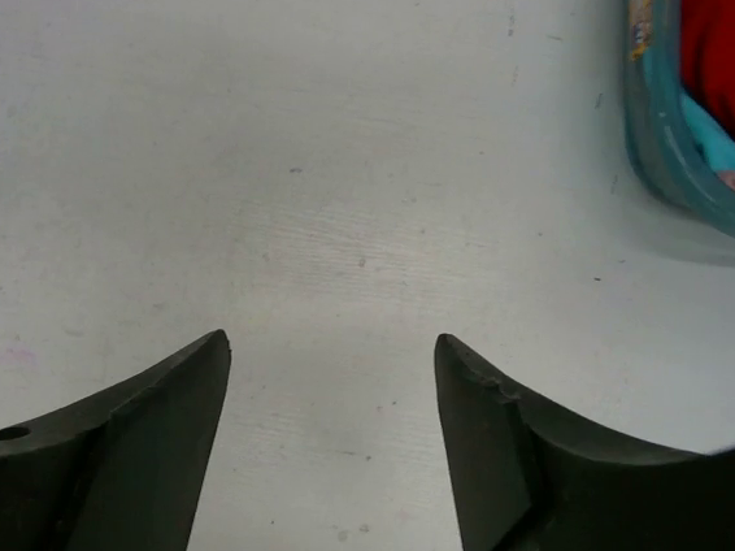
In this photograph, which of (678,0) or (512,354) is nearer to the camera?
(678,0)

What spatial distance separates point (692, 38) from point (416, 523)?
357mm

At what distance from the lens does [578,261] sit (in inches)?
14.13

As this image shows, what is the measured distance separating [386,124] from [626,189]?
17.6 centimetres

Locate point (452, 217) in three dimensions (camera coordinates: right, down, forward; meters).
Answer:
(0.058, -0.040, 0.354)

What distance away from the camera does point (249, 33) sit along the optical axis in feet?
1.148

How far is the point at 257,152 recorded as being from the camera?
1.136 ft

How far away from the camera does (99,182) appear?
0.337m

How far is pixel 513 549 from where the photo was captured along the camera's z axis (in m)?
0.082

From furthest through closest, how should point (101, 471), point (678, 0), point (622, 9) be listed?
point (622, 9) → point (678, 0) → point (101, 471)

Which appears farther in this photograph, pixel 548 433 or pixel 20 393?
pixel 20 393

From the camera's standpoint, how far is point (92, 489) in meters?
0.071

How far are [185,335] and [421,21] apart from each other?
27.1 centimetres

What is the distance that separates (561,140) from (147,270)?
30.0 centimetres

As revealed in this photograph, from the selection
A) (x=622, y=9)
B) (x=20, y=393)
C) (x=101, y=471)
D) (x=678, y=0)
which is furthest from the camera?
(x=622, y=9)

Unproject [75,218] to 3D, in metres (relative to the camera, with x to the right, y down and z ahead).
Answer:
(-0.196, -0.038, 0.335)

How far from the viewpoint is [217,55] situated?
1.140 ft

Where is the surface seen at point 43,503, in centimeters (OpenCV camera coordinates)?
(-3.9, 2.8, 5.9)

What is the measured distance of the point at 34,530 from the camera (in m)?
0.059

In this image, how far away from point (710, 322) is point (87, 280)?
1.423 ft

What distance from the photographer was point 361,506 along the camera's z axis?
34.0 cm

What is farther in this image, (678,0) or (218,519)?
(218,519)

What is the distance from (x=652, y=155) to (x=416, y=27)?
0.583ft
